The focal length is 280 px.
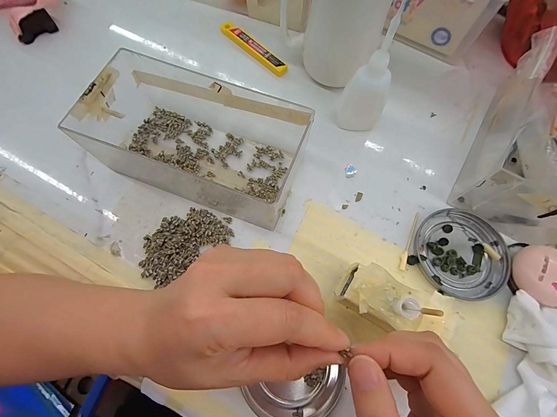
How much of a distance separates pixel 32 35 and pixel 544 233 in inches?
23.01

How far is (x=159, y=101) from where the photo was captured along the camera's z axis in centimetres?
30.4

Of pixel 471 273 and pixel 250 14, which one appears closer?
pixel 471 273

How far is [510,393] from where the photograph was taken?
0.213m

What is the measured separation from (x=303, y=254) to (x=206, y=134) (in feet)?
0.519

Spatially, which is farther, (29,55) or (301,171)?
(29,55)

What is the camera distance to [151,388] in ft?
0.710

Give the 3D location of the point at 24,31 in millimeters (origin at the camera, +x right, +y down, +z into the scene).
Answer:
(-295, -206, 323)

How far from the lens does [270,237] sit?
0.834ft

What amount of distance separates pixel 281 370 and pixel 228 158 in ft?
0.647

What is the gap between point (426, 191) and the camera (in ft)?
0.896

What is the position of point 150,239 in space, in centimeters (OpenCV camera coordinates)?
(-11.5, 2.8, 25.0)

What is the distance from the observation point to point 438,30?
0.315 metres

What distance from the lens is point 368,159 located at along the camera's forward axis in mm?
285

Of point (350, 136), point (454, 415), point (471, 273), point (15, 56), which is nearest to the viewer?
point (454, 415)

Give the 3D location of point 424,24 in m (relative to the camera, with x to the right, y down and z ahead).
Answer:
(0.167, -0.211, 0.319)

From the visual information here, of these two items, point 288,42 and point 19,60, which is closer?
point 288,42

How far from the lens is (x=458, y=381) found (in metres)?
0.130

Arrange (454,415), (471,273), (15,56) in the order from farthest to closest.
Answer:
1. (15,56)
2. (471,273)
3. (454,415)

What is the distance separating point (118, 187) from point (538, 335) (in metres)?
0.376

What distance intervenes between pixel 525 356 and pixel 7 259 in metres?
0.434

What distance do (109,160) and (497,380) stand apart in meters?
0.374

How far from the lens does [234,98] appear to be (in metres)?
0.238
